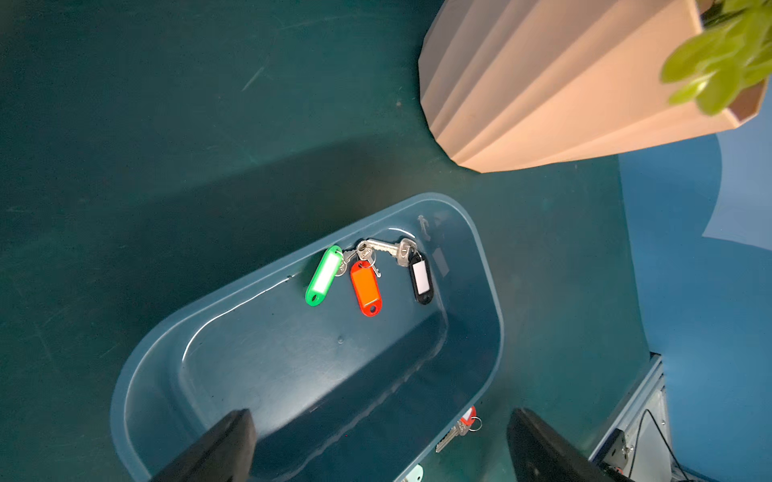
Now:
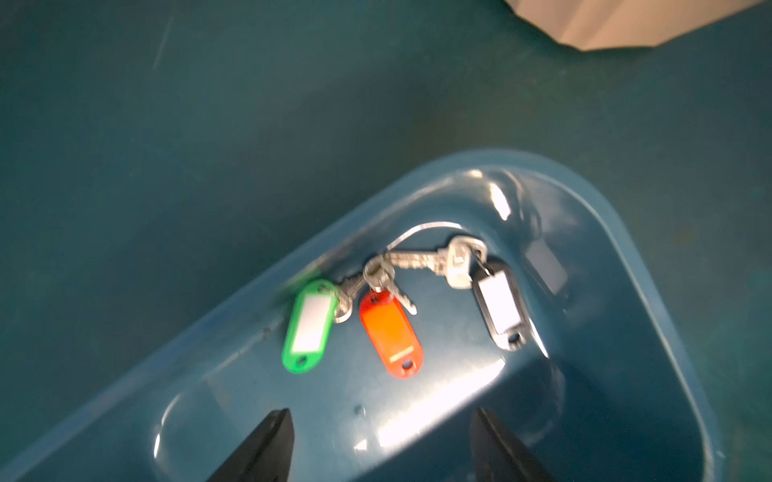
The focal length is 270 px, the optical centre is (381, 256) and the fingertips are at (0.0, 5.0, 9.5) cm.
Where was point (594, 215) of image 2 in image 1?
[466, 230]
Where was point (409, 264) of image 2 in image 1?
[379, 248]
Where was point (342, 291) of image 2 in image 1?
[343, 257]
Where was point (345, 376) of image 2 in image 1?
[335, 312]
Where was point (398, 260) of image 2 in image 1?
[374, 245]
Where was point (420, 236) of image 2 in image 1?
[386, 234]
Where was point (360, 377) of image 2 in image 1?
[344, 314]
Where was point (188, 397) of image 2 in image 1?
[219, 320]
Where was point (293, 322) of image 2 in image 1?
[317, 271]
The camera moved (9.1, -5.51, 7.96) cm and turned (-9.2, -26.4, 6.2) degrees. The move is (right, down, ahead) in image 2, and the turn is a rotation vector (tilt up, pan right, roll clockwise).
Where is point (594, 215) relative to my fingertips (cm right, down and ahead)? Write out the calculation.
Match in image 1: (466, 230)
Lens distortion: small
Corrected for the turn = (466, 230) rotated by (9.2, 26.4, -6.2) degrees = (640, 147)
Disparity in y = 147 - 215 = -68 px
Pixels from centre = 147 - 256 = -109 px
Depth = (focal length · move down - pixels from centre · move ahead) / disparity = (270 · (-5.51) - (-109) · 7.96) / (-68) = (-1487.7 - (-867.64)) / (-68) = -620.06 / (-68) = 9.1 cm
Right of the camera = (x - centre x) · depth / focal length = (594 - 381) · 9.1 / 270 = 7.2 cm
Down from the camera = (y - centre y) · depth / focal length = (215 - 256) · 9.1 / 270 = -1.4 cm
From the fingertips = (right, down, depth) - fingertips = (7.2, -1.4, 9.1) - (0.0, 5.0, 9.5) = (7.2, -6.4, -0.4) cm
Between the fingers? no
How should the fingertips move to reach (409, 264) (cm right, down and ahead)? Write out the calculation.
Match in image 1: (379, 248)
Lens distortion: small
Corrected for the turn = (379, 248) rotated by (9.2, 26.4, -6.2) degrees = (510, 193)
Disparity in x = 510 - 409 = 101 px
Pixels from centre = 510 - 381 = 129 px
Depth = (focal length · move right - pixels from centre · move ahead) / disparity = (270 · 9.1 - 129 · 7.96) / 101 = (2457 - 1026.84) / 101 = 1430.16 / 101 = 14.2 cm
Right of the camera = (x - centre x) · depth / focal length = (409 - 381) · 14.2 / 270 = 1.5 cm
Down from the camera = (y - centre y) · depth / focal length = (264 - 256) · 14.2 / 270 = 0.4 cm
From the fingertips = (right, down, depth) - fingertips = (1.5, 0.4, 14.2) - (0.0, 5.0, 9.5) = (1.5, -4.6, 4.7) cm
Between the fingers? no
